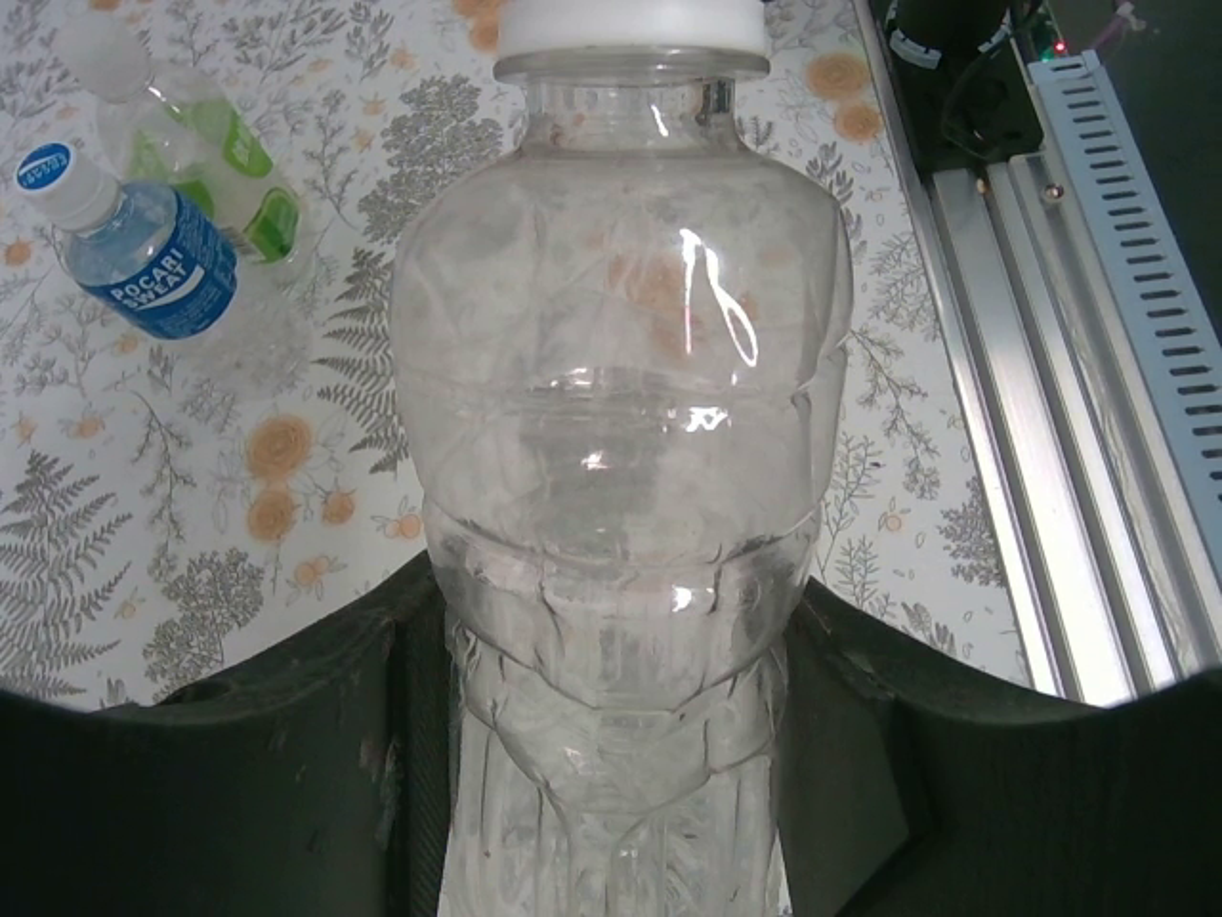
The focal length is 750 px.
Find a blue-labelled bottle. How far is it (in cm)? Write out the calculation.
Position in the image: (142, 249)
Edges: (123, 316), (199, 210)
Apparent size = √((199 - 123)² + (316 - 210)²) = 130 px
True size ≈ 6.1 cm
Distance = focal length × true size / apparent size = 750 × 6.1 / 130 = 35.2 cm
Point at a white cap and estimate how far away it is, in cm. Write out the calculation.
Position in the image: (680, 29)
Edges: (501, 29), (764, 29)
Apparent size = 764 - 501 = 263 px
True size ≈ 2.8 cm
Distance = focal length × true size / apparent size = 750 × 2.8 / 263 = 8.0 cm
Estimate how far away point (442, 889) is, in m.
0.116
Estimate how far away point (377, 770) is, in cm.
8.8
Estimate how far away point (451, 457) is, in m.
0.085
